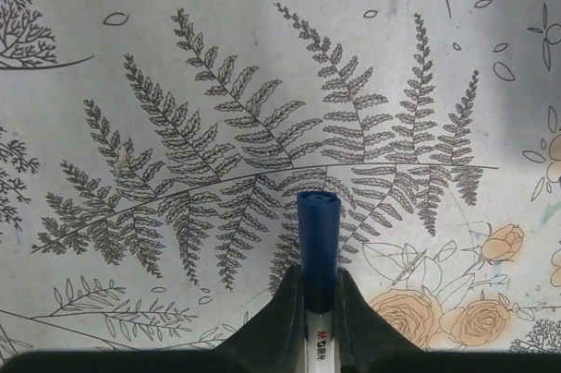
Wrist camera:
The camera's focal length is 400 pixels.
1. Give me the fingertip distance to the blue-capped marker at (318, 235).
4.3 centimetres
